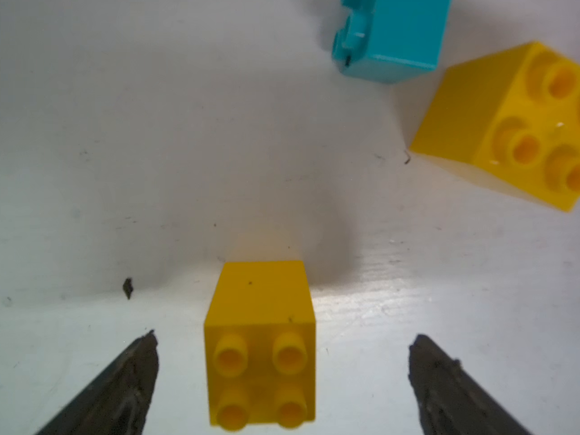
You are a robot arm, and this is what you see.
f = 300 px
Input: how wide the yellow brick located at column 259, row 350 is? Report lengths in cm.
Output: 3.1 cm
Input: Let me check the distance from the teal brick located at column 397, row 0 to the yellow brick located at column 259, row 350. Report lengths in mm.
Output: 96 mm
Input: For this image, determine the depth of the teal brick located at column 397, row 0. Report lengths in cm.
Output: 7.9 cm
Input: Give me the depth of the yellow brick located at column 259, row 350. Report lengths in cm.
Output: 8.5 cm
